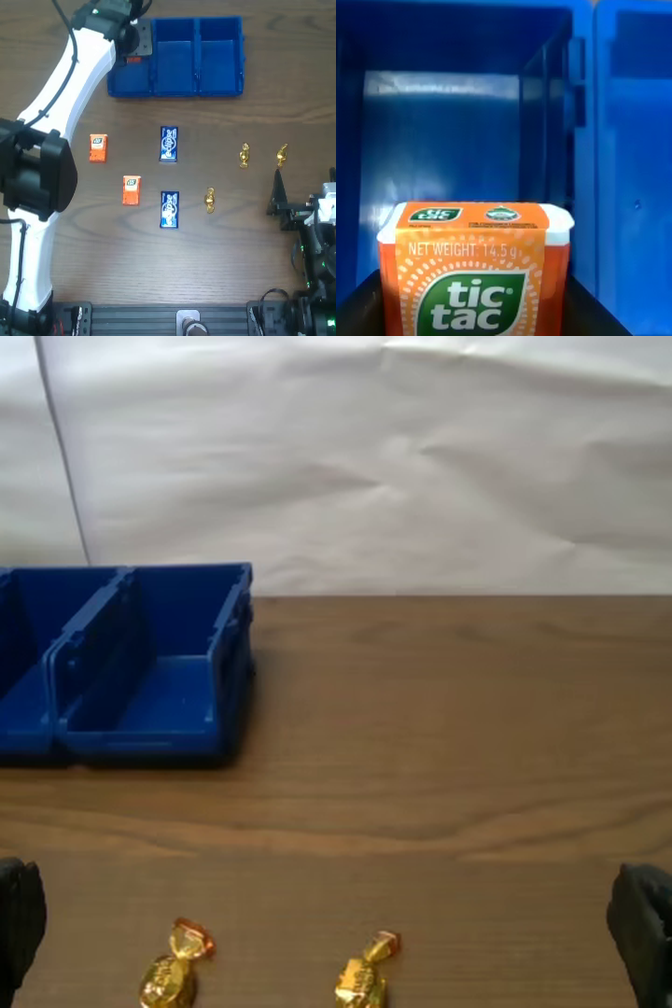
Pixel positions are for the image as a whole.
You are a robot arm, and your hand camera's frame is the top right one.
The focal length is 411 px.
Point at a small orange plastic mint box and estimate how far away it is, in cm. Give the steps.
Pixel: (476, 296)
Endpoints: (383, 287), (562, 287)
Apparent size = 562 - 383 = 179 px
Real size ≈ 3.4 cm
Depth = focal length × real size / apparent size = 411 × 3.4 / 179 = 7.8 cm
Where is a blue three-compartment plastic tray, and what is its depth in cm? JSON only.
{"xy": [442, 0], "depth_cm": 13.4}
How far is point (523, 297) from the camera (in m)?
0.076
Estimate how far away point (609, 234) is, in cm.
12.9
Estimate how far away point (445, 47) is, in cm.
17.5
